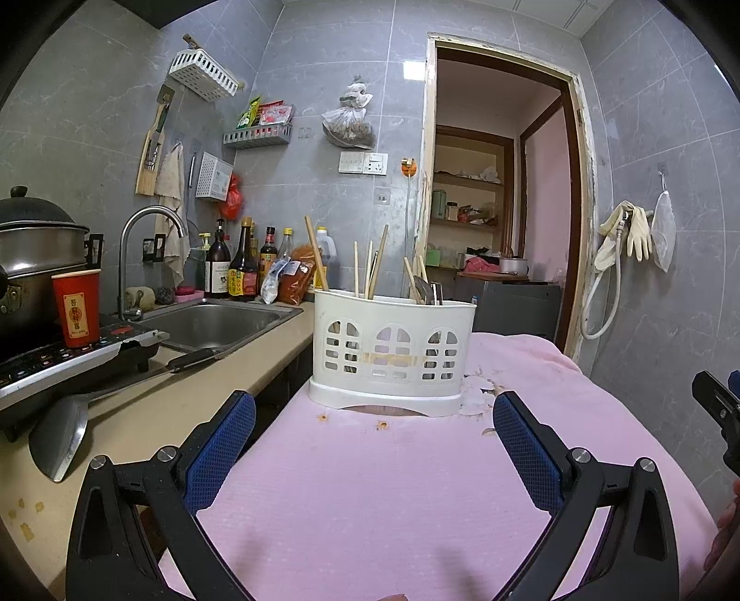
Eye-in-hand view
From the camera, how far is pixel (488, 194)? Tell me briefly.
The depth is 83.9 inches.
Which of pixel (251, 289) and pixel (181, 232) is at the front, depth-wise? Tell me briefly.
Pixel (181, 232) sits closer.
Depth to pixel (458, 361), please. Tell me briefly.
I'd say 12.1 inches.
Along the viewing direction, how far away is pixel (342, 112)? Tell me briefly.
The camera is 31.9 inches from pixel (342, 112).
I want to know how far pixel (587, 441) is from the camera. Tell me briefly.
Depth: 9.2 inches.
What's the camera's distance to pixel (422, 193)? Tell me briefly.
It's about 36.5 inches away.
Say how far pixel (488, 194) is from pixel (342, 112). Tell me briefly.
Roughly 68.6 inches.
